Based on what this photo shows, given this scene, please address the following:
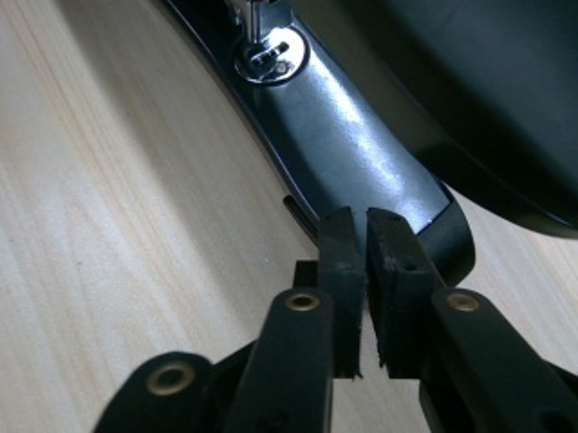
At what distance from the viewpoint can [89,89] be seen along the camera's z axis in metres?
0.153

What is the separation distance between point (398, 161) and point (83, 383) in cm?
12.6

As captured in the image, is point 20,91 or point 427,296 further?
point 20,91

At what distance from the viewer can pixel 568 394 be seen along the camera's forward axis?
1.79 inches

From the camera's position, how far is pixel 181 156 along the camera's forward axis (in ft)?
0.487

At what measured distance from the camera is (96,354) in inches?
5.21

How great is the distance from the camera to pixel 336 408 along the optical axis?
0.130 m

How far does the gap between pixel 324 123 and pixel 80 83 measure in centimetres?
9.3

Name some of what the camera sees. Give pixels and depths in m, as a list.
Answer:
- shiny metal fastener (270, 56): 0.141 m
- case (349, 127): 0.136 m

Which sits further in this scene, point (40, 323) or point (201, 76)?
point (201, 76)

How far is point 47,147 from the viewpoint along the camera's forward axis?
147 millimetres

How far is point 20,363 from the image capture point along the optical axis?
0.131 meters

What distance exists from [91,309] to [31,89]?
3.33 inches

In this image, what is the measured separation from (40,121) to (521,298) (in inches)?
7.49

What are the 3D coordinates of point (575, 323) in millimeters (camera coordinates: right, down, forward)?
(111, 42, 141)

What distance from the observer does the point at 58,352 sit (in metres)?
0.132

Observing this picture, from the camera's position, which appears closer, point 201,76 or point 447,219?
point 447,219

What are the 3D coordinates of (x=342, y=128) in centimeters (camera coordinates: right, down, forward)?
(1.9, -3.1, 13.6)
